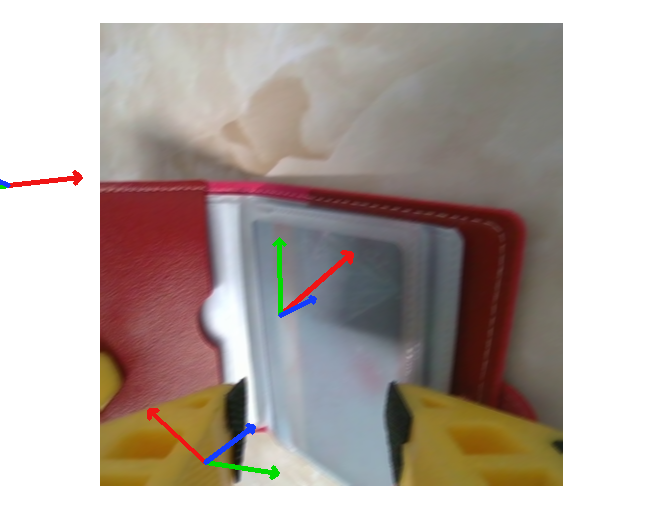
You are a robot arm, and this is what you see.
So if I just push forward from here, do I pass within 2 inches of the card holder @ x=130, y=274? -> no
